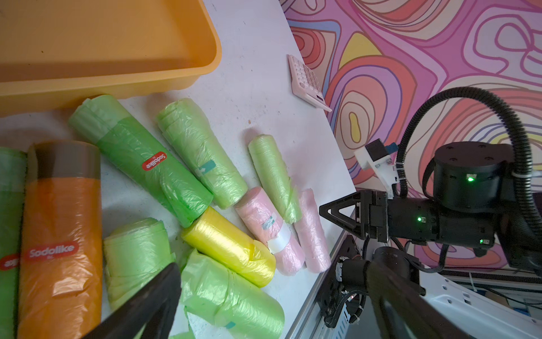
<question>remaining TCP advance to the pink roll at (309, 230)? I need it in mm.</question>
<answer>roughly 202 mm</answer>
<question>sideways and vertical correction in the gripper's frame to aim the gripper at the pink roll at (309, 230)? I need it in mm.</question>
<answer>right by 70 mm, then down by 169 mm</answer>
